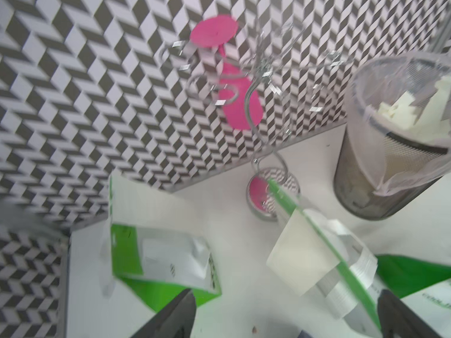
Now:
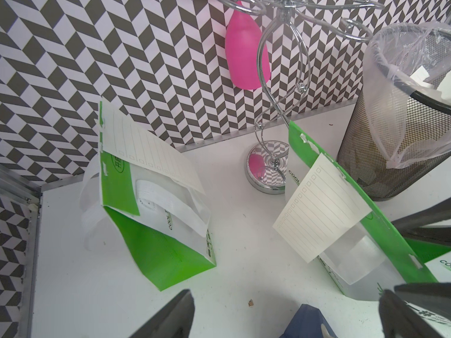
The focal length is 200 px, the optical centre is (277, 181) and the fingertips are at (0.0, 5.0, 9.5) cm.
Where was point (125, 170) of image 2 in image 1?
[131, 234]
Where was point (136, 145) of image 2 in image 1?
[141, 209]
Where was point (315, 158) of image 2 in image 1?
[292, 211]
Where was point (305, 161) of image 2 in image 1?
[286, 210]
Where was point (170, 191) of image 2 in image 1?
[172, 242]
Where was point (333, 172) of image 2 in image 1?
[307, 225]
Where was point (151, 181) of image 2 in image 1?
[155, 237]
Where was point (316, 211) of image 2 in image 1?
[299, 255]
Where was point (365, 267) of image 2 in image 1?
[350, 302]
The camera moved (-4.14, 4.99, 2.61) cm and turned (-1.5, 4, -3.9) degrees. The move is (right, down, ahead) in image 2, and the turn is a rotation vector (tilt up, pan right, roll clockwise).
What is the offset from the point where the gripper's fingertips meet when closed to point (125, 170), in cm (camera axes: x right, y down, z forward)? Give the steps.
Match in image 1: (131, 234)
Lens distortion: small, but non-square pixels can throw off triangulation
Depth: about 19.2 cm
Right of the camera: about -14.8 cm
Down from the camera: about -1.0 cm
From the fingertips = (right, down, depth) - fingertips = (-14.8, -1.0, 19.2) - (0.0, 5.0, 9.5) = (-14.8, -6.0, 9.7) cm
Between the fingers? no
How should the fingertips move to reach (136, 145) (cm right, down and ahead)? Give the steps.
Match in image 1: (141, 209)
Lens distortion: small, but non-square pixels can throw off triangulation
Depth: about 21.9 cm
Right of the camera: about -15.6 cm
Down from the camera: about -3.7 cm
From the fingertips = (right, down, depth) - fingertips = (-15.6, -3.7, 21.9) - (0.0, 5.0, 9.5) = (-15.6, -8.7, 12.4) cm
Between the fingers? no
